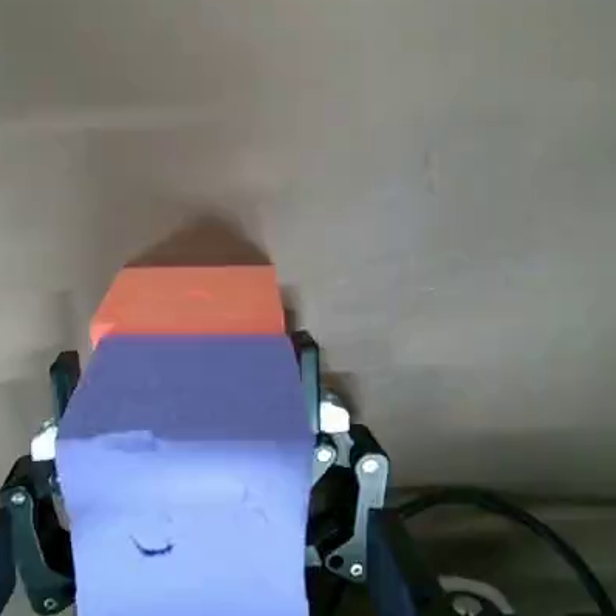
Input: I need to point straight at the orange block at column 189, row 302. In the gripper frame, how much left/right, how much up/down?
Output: Move 0.5 cm to the left and 4.9 cm up.
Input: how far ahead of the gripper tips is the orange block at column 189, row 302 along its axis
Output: 5.3 cm ahead.
